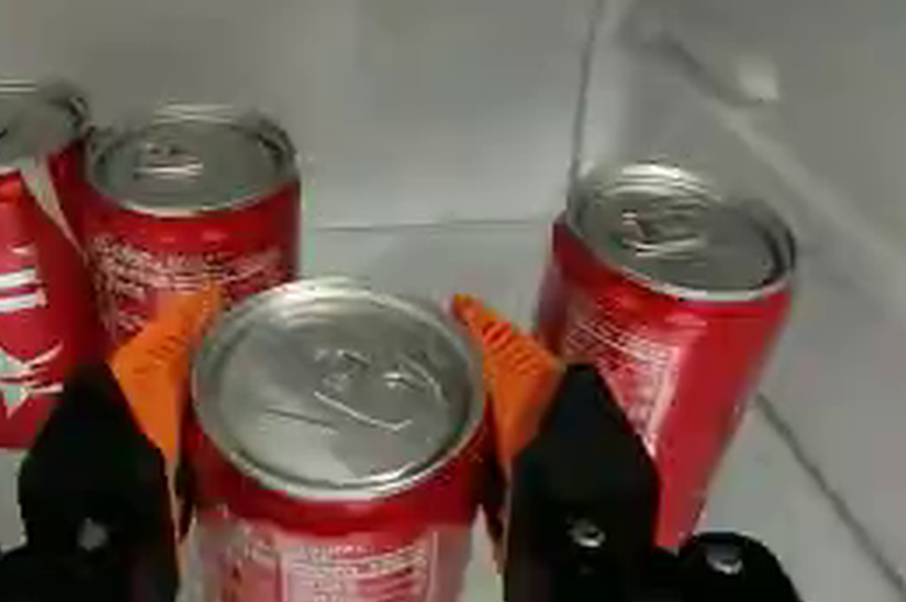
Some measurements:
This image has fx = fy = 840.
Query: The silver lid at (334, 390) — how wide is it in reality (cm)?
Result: 5.2 centimeters
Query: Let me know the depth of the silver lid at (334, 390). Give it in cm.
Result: 15.2 centimeters
